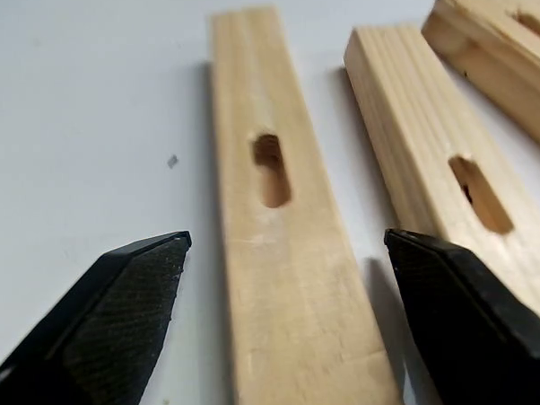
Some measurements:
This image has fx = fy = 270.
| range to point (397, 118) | 4.3 inches |
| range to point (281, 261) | 3.1 inches |
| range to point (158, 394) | 3.0 inches |
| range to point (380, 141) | 4.7 inches |
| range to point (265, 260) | 3.1 inches |
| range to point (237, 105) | 4.4 inches |
